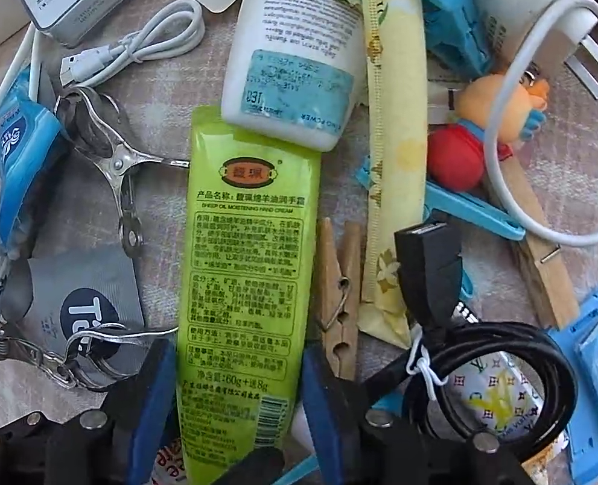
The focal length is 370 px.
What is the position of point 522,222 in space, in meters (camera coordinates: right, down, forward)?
(0.067, -0.006, 0.097)

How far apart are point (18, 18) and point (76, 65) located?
11.2cm

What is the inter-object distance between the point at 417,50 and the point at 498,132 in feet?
0.111

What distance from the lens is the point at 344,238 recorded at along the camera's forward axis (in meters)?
0.114

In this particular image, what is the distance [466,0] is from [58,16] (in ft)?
0.562

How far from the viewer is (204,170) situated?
0.343 ft

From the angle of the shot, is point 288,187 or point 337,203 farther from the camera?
point 337,203

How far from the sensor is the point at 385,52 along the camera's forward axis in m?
0.085

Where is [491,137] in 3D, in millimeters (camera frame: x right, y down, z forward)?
(51, -27, 85)

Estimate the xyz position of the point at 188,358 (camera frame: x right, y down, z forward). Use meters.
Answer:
(-0.033, 0.036, 0.107)

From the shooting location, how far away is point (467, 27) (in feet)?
0.283

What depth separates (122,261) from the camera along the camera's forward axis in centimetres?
15.0

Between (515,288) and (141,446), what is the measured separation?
121 millimetres

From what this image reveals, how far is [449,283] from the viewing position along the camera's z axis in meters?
0.094

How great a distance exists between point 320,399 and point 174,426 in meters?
0.059

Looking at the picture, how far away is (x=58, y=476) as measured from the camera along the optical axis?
0.155 ft

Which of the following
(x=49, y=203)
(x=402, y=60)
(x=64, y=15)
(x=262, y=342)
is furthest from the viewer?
(x=49, y=203)

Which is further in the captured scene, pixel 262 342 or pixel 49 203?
pixel 49 203

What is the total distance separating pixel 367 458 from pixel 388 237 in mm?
55

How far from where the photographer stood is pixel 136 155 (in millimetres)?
133

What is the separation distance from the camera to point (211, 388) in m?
0.107

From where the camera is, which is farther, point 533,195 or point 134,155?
point 134,155

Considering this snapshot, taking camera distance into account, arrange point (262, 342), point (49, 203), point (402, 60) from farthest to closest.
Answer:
point (49, 203), point (262, 342), point (402, 60)
